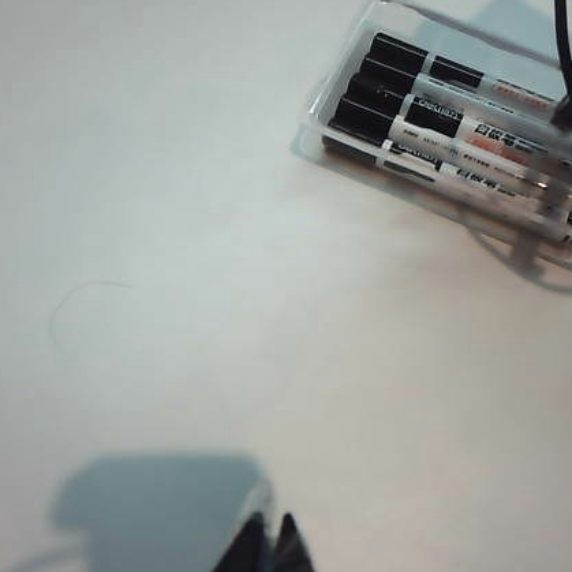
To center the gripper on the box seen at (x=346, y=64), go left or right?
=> right
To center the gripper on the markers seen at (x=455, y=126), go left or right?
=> right
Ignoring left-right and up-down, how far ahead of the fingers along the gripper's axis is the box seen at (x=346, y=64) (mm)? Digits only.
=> 292
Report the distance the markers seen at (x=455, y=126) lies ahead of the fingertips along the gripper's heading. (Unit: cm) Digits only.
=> 26.4
